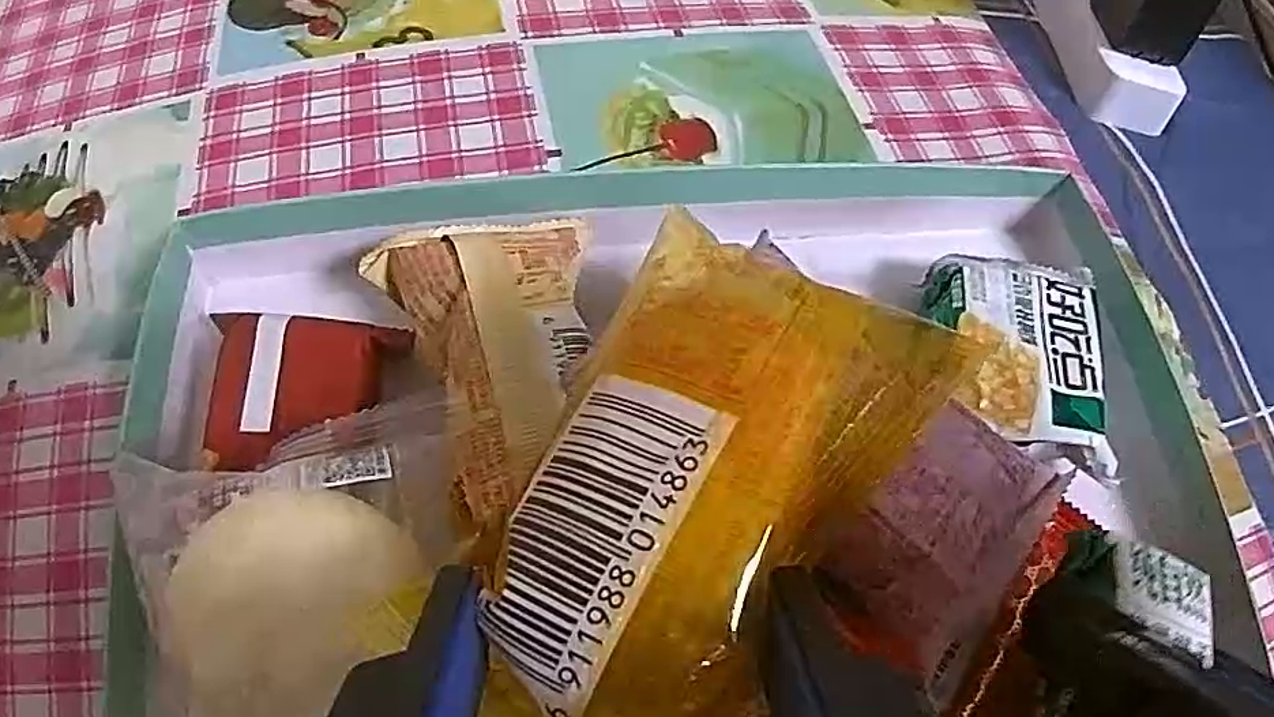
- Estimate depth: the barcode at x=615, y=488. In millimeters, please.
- 110 millimeters.
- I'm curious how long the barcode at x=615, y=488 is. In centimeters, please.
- 4.4 centimeters.
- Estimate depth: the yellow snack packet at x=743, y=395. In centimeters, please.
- 11.7 centimeters.
